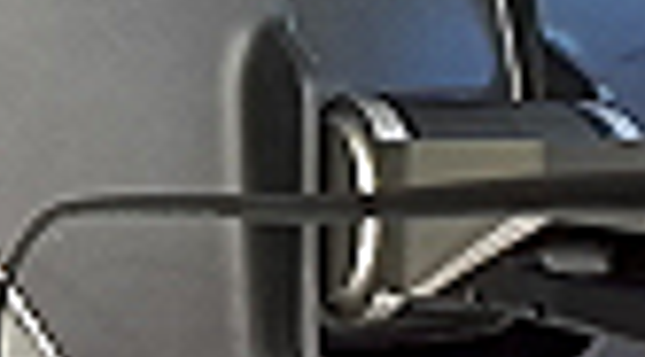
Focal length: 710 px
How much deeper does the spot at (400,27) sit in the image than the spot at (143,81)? 0.108 m
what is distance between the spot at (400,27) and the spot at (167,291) 0.252 m
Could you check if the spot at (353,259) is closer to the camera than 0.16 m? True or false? False
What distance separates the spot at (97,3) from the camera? 0.394 m
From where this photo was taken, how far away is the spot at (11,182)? 0.368 m
